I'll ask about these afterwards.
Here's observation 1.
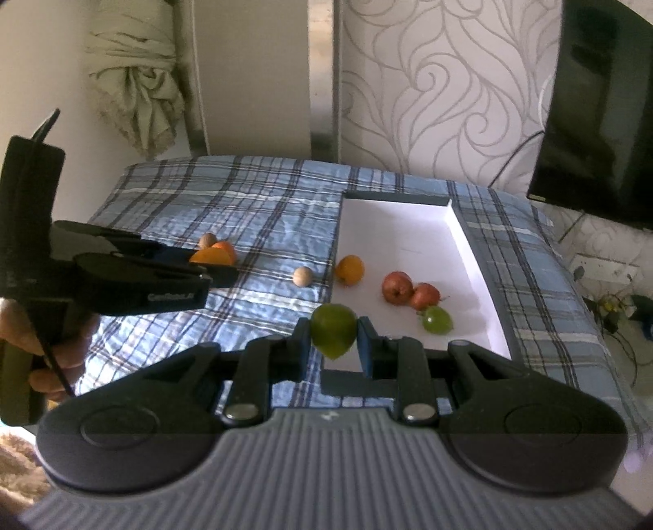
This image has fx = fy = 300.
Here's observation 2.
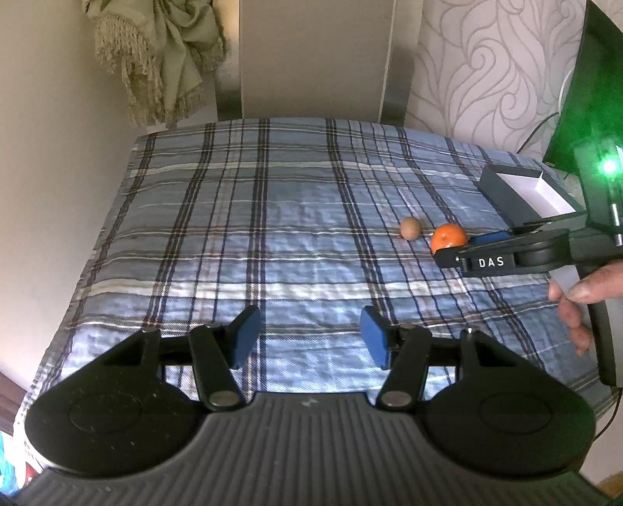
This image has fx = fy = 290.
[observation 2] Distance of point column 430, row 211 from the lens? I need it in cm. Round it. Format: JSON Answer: {"answer_cm": 34}
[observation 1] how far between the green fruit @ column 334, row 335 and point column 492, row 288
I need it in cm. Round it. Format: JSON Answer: {"answer_cm": 23}
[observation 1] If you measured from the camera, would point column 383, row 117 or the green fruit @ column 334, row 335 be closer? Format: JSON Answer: {"answer": "green fruit @ column 334, row 335"}
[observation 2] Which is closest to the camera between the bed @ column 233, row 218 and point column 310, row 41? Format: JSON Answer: {"answer": "bed @ column 233, row 218"}
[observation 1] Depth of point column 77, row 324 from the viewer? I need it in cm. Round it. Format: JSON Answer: {"answer_cm": 13}
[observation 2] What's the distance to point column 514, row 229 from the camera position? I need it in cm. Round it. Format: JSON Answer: {"answer_cm": 23}
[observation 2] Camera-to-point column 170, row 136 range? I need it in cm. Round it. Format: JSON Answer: {"answer_cm": 41}
